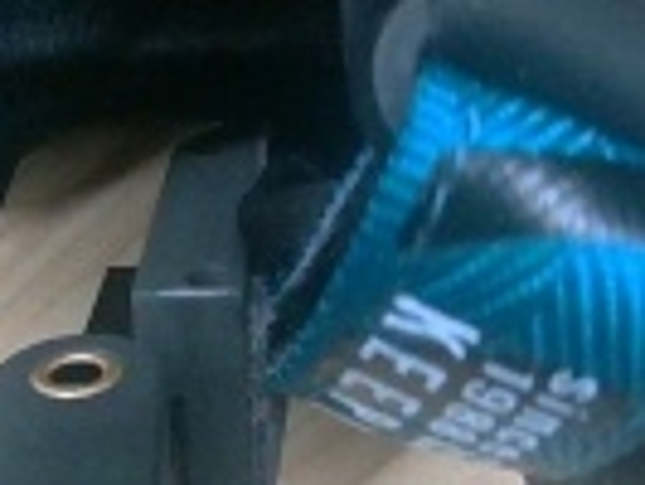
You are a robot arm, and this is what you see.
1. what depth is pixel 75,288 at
0.121 m.
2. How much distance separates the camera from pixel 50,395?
0.072 m.
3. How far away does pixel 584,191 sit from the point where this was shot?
0.061 m.
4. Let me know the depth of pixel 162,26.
0.105 m.
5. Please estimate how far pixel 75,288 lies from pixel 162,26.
0.034 m.
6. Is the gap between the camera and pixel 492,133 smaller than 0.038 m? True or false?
False.
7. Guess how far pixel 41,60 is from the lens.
0.102 m.
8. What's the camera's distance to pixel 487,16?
0.059 m.
